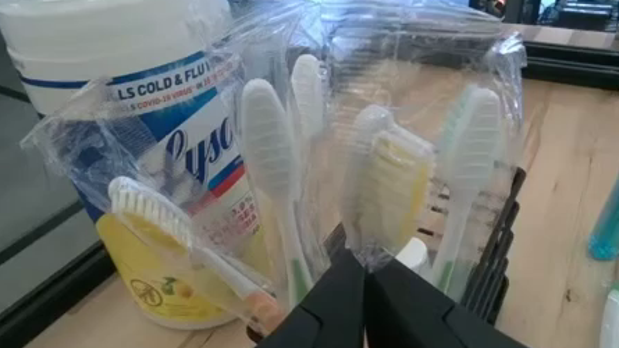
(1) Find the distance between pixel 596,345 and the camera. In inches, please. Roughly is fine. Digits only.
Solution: 10
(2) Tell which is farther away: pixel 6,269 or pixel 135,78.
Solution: pixel 6,269
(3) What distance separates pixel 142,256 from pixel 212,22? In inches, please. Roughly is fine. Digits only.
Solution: 5
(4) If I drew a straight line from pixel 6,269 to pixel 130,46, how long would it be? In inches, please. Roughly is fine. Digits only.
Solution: 73
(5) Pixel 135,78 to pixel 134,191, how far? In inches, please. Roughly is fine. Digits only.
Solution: 3
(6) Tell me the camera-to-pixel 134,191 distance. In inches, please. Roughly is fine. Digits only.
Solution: 5
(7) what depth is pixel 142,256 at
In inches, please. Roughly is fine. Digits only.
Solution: 10
